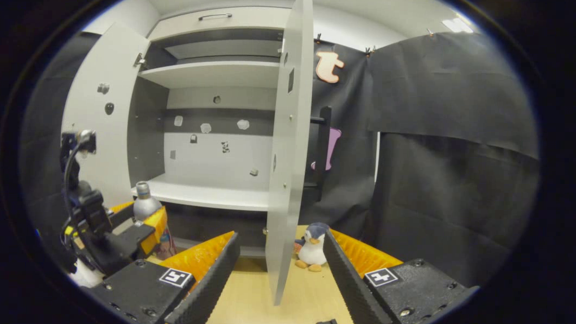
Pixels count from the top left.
Operator: In the actual world, the surface at (x=166, y=119) is how far from the surface at (x=374, y=137)?
Robot: Approx. 116.1 centimeters
Operator: Depth reading at the surface at (x=181, y=101)?
Robot: Approx. 58.7 centimeters
Operator: Depth reading at the surface at (x=178, y=61)?
Robot: Approx. 58.5 centimeters
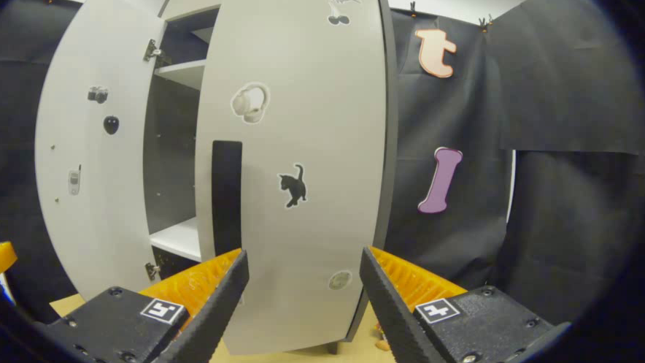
Operator: In the actual world, the surface at (x=400, y=64) is how far from the surface at (x=380, y=117)?
Robot: Approx. 69.3 centimeters
Operator: Depth reading at the surface at (x=400, y=64)?
Robot: Approx. 79.9 centimeters
Operator: Depth reading at the surface at (x=380, y=117)?
Robot: Approx. 31.2 centimeters
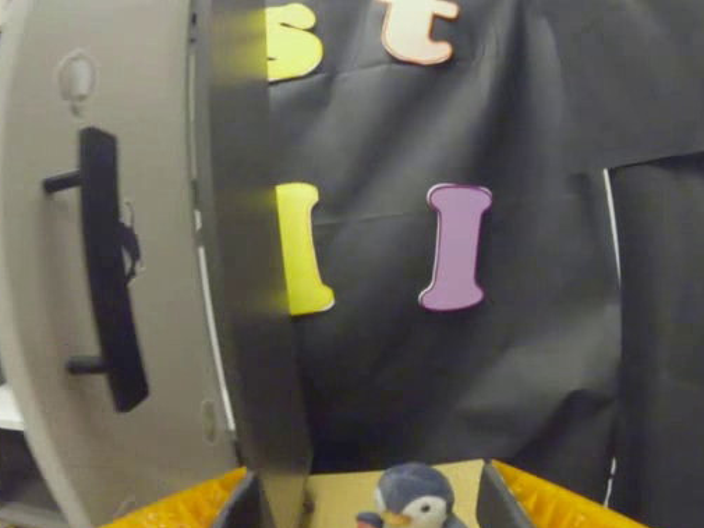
Operator: In the actual world, the surface at (x=566, y=224) is how far from the surface at (x=551, y=424)?
Robot: Approx. 51.4 centimeters
Operator: Depth reading at the surface at (x=551, y=424)?
Robot: Approx. 88.8 centimeters
Operator: Depth reading at the surface at (x=409, y=298)?
Robot: Approx. 91.6 centimeters
